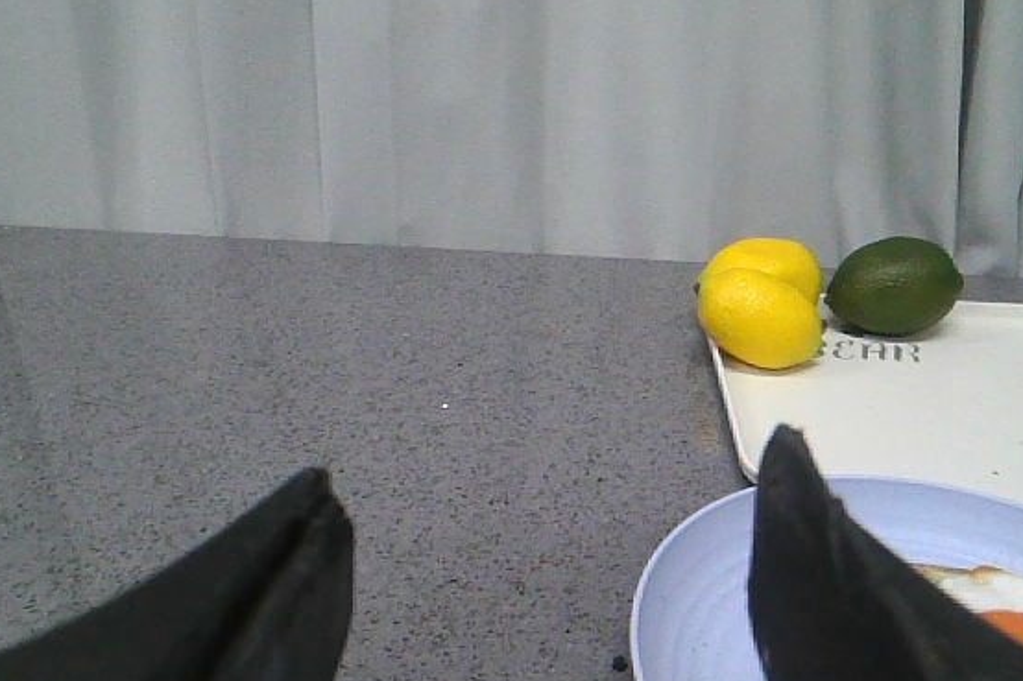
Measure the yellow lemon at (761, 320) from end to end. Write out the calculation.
Real size ≈ 8.1 cm
Edges: (698, 291), (819, 347)
Size in the image = sqrt((819 - 698)^2 + (347 - 291)^2) = 133 px
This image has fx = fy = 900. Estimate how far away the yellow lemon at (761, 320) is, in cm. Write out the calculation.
Distance from the camera = focal length * real size / size in the image = 900 * 8.1 / 133 = 54.8 cm
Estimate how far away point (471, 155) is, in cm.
73.2
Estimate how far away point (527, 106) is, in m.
0.71
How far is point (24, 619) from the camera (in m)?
0.35
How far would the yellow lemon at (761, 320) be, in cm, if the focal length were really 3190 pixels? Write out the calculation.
Distance from the camera = focal length * real size / size in the image = 3190 * 8.1 / 133 = 194.3 cm
